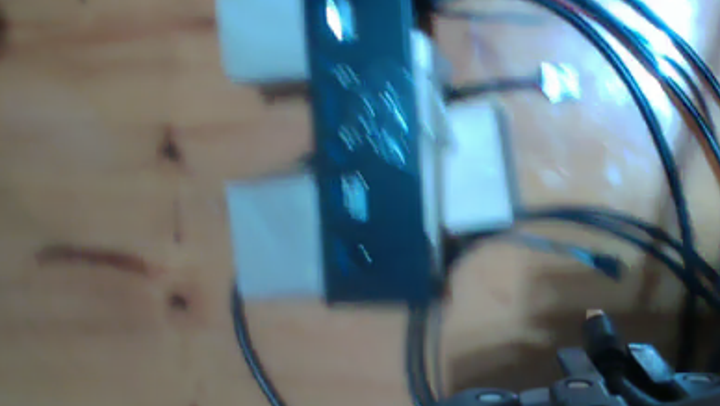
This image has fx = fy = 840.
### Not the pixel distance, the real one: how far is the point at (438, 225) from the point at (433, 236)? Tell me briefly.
About 9 millimeters.

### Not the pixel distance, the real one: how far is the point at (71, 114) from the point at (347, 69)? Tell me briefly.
About 189 millimeters.

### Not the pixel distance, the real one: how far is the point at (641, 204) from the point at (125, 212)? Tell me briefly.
About 253 millimeters.

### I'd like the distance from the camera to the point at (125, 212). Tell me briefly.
439 millimeters from the camera.

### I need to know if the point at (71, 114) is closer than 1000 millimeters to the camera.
yes

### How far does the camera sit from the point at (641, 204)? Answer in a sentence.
That's 368 millimeters.

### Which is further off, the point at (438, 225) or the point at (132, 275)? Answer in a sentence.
I'd go with the point at (132, 275).

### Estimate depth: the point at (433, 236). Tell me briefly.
Roughly 320 millimeters from the viewpoint.

